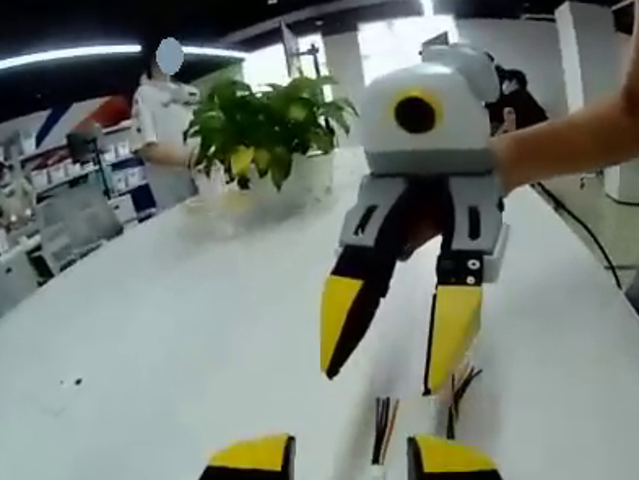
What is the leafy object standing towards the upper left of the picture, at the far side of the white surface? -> A potted plant
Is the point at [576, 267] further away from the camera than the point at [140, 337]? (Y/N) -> N
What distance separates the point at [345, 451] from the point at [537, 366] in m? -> Looks like 0.161 m.
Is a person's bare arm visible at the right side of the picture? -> Yes
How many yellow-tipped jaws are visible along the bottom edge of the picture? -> Two
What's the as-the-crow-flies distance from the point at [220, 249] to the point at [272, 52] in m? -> Roughly 5.612 m.
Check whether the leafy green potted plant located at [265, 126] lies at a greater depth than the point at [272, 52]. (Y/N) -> N
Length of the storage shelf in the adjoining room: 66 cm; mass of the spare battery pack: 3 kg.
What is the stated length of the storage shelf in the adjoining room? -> The stated length of the storage shelf is 66 cm.
